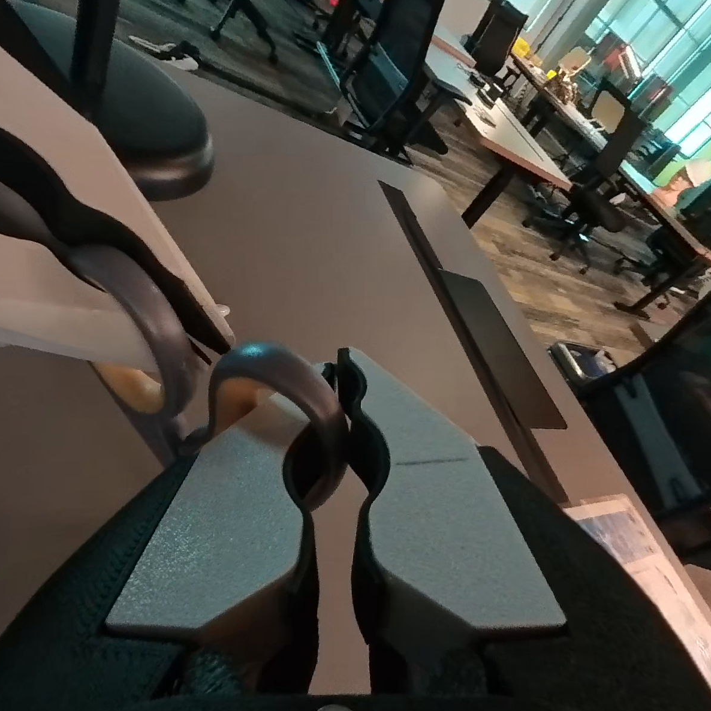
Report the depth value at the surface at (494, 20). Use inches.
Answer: Approximately 197.5 in.
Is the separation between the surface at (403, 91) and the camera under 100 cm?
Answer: No.
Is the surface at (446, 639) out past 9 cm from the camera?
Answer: No.
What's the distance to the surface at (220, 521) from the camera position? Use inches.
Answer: Approximately 3.0 in.
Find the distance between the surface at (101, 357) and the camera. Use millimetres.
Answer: Approximately 119 mm.
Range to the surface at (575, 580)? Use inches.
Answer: Approximately 2.7 in.
